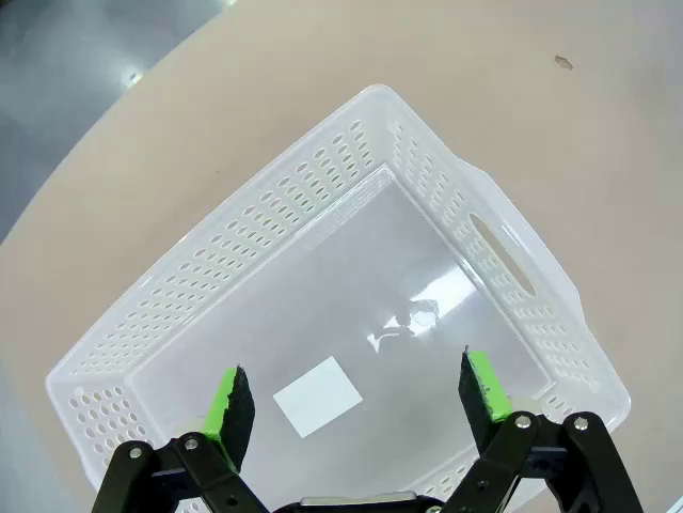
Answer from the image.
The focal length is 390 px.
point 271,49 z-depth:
27.6 centimeters
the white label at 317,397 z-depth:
24.6 centimeters
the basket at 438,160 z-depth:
18.5 centimeters
